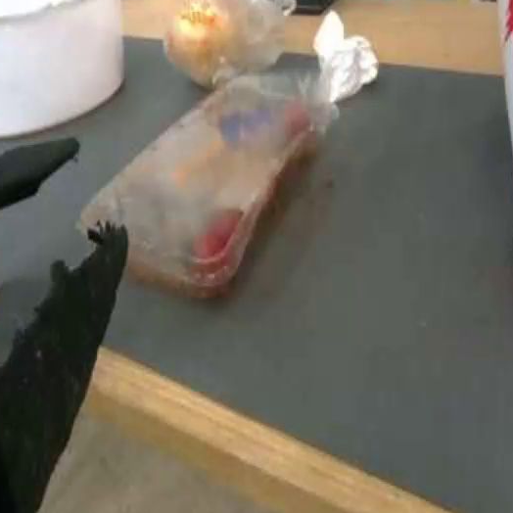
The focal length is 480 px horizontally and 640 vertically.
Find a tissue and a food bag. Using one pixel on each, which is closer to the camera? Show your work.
Tissue: pixel (349, 58), depth ≈ 45.8 cm
Food bag: pixel (188, 200), depth ≈ 31.0 cm
Compare the depths: 31.0 < 45.8
Closer to the camera: food bag
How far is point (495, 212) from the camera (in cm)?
32.9
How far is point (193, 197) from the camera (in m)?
0.312
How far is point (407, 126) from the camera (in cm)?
42.8
